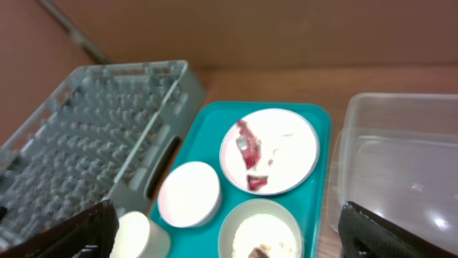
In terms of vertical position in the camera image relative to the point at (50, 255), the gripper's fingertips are further up.
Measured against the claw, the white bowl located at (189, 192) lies left.
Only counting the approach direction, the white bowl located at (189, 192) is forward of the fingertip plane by 10.6 in.
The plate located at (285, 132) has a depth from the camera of 18.5 in.
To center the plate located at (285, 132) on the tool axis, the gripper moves 4.5 in to the right and 5.2 in down.
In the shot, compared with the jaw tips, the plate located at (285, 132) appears higher.
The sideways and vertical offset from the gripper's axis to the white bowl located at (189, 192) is 2.8 in to the left and 8.5 in down.
